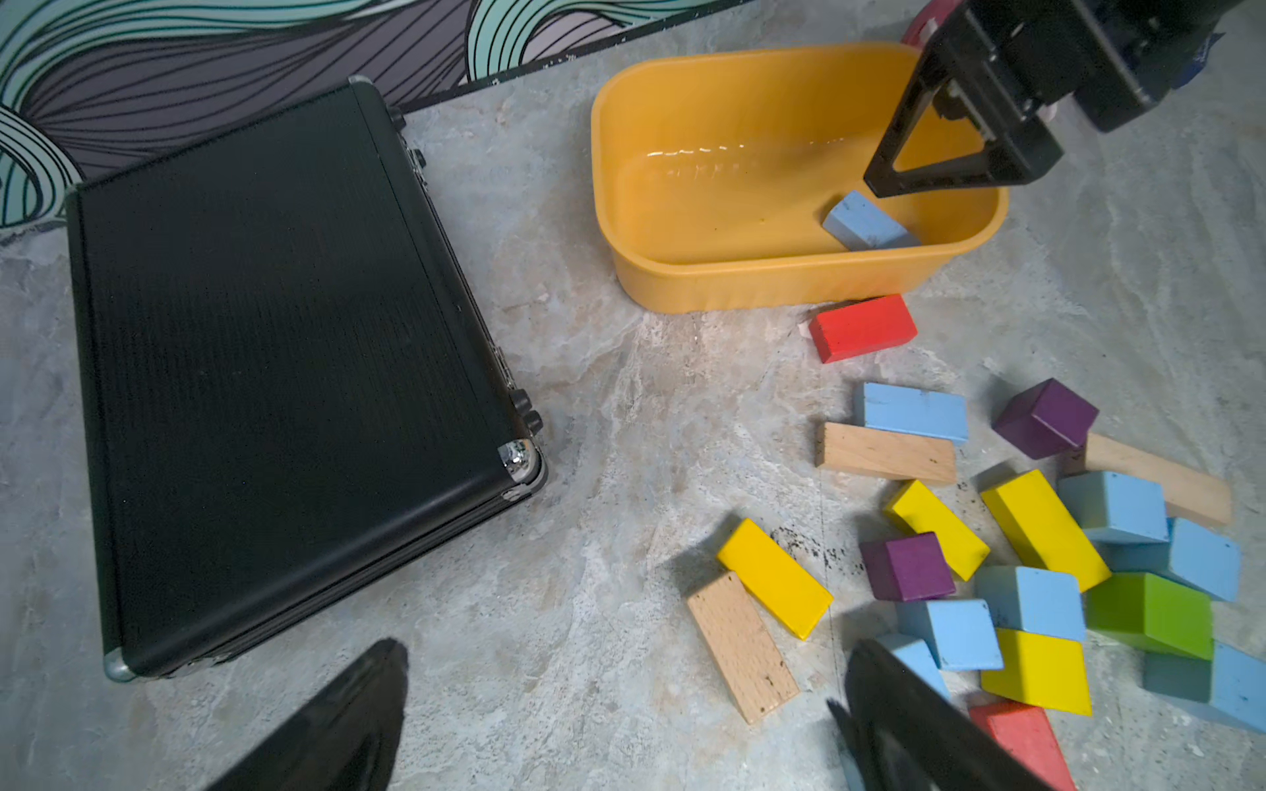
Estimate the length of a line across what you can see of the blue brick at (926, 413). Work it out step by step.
True span ≈ 6.6 cm
Endpoints: (855, 400), (967, 421)
Span in pixels = √((967 − 855)² + (421 − 400)²) = 114 px
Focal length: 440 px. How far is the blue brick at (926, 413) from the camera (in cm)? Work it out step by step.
Distance from the camera = focal length × true span ÷ span in pixels = 440 × 6.6 ÷ 114 = 25.5 cm
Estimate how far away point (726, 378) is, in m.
0.30
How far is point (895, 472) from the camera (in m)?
0.26
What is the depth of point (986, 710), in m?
0.23
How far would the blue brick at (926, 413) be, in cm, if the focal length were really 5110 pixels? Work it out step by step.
Distance from the camera = focal length × true span ÷ span in pixels = 5110 × 6.6 ÷ 114 = 295.8 cm
